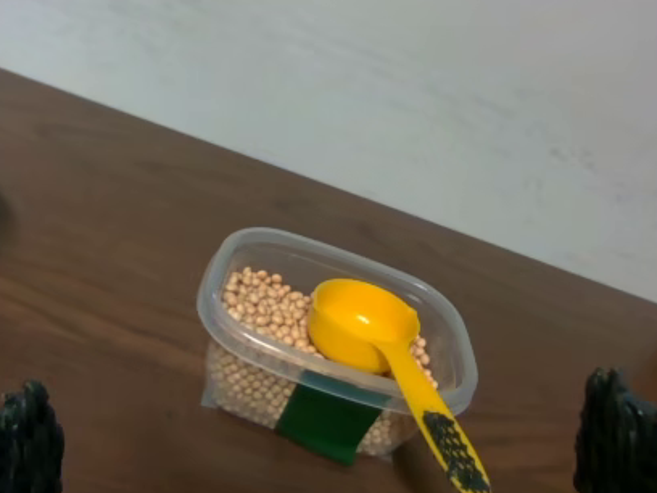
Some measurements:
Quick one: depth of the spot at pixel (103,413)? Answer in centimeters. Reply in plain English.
The spot at pixel (103,413) appears at a camera distance of 26.7 centimeters.
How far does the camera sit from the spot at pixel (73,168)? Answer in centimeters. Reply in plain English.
Along the camera's viewing axis, the spot at pixel (73,168) is 45.7 centimeters out.
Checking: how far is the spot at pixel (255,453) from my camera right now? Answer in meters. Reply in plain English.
The spot at pixel (255,453) sits 0.280 meters from the camera.
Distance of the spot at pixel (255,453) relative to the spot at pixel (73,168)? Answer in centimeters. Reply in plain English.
The distance separating the spot at pixel (73,168) and the spot at pixel (255,453) is roughly 31.6 centimeters.
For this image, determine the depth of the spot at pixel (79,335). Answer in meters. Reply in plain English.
The depth of the spot at pixel (79,335) is 0.304 meters.
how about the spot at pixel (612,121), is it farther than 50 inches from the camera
No
